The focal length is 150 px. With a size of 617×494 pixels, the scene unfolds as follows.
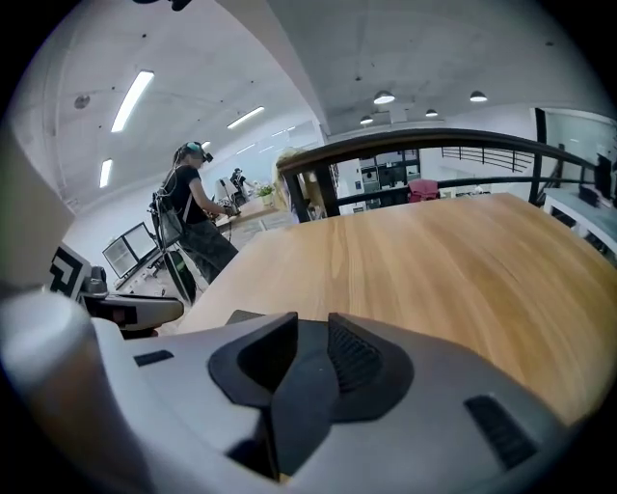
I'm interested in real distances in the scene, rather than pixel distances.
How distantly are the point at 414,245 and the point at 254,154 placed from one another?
567.0 cm

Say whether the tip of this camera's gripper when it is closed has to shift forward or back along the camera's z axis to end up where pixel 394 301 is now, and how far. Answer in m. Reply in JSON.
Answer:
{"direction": "forward", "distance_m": 0.089}

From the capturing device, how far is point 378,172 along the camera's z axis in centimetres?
597.3

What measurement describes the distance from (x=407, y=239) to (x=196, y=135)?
6.53 meters

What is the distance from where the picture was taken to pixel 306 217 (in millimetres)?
693

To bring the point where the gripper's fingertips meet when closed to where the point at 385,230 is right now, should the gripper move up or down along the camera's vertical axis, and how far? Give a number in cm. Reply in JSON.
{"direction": "up", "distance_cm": 8.8}

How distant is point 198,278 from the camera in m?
2.02

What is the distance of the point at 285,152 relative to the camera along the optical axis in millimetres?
566

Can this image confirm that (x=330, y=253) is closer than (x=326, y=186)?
Yes

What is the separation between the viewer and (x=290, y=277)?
0.31 meters

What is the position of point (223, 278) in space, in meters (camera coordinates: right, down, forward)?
(-0.269, 0.104, 0.381)

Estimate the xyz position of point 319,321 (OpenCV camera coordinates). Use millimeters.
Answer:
(8, 119, 203)

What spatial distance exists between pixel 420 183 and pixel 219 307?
79.8cm

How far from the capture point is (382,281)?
23.5cm

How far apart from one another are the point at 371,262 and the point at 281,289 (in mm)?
190

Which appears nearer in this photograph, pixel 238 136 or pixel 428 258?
pixel 428 258

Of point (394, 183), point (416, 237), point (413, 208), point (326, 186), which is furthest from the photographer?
point (394, 183)

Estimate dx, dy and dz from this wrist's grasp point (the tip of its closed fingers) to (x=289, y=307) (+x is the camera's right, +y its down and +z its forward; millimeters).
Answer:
(-36, 61, 136)

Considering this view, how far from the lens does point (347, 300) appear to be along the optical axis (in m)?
0.22

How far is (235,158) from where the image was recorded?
4.52 m

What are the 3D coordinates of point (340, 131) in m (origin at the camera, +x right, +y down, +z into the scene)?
(1.057, -4.455, 4.923)

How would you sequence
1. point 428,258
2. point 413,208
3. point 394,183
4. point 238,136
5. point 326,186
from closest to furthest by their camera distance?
point 428,258 < point 413,208 < point 326,186 < point 238,136 < point 394,183

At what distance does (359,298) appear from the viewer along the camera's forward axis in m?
0.22

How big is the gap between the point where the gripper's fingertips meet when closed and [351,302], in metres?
0.14

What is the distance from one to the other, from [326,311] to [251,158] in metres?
5.77

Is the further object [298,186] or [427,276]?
[298,186]

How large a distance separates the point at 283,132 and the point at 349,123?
2688mm
